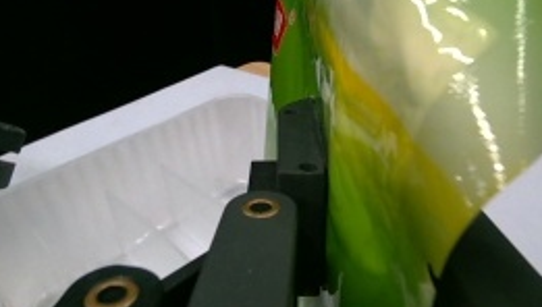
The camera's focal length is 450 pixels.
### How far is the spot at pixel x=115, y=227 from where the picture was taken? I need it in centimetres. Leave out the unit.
36.3

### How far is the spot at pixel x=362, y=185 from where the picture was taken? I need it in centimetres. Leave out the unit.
7.1

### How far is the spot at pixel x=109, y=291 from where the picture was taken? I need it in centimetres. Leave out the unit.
6.4

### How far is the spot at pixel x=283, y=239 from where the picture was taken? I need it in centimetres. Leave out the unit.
6.8

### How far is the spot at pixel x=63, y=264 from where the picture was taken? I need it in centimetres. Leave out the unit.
34.3

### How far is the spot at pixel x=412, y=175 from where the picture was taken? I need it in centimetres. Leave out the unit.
6.0

